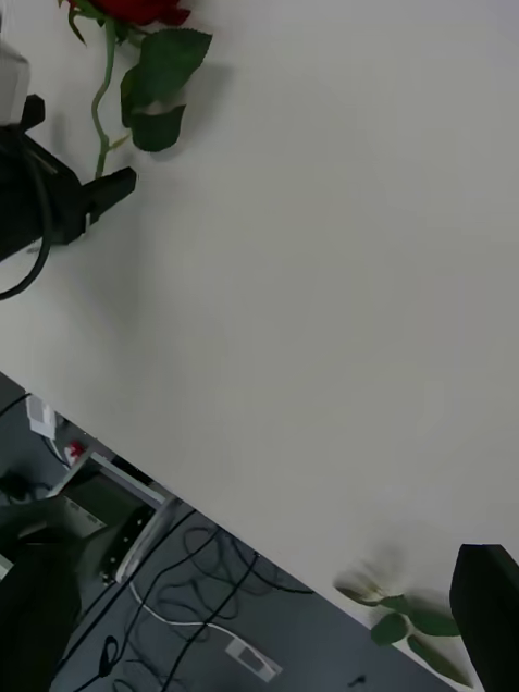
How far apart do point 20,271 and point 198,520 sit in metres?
1.350

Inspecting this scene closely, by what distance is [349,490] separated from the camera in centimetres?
38.5

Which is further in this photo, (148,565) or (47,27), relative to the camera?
(148,565)

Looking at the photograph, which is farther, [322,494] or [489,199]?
[322,494]

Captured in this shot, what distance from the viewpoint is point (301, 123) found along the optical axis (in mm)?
299

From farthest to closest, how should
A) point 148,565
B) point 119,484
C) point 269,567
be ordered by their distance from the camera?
point 148,565
point 269,567
point 119,484

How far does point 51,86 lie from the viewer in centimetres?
36.3

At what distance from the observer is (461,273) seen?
29.3cm

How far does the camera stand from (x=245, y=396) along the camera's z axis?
394 mm

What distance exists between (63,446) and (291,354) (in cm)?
158.2

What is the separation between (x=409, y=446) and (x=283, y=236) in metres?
0.197

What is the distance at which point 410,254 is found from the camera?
11.84 inches

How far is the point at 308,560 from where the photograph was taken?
43.4 centimetres

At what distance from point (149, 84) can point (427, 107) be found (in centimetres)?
18.7

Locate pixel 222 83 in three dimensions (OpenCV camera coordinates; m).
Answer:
(-0.027, -0.192, 0.310)

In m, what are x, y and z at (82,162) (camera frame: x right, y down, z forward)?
(-0.158, -0.163, 0.376)

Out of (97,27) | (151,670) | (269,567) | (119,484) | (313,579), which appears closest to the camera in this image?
(97,27)

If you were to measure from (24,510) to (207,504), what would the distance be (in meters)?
0.315

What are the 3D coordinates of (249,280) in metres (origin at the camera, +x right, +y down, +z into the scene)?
(-0.008, -0.054, 0.353)

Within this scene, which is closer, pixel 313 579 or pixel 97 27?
pixel 97 27

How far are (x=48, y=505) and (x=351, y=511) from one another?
1.561ft

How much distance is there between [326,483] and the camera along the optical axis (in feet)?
1.288

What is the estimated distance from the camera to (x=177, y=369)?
1.356 ft
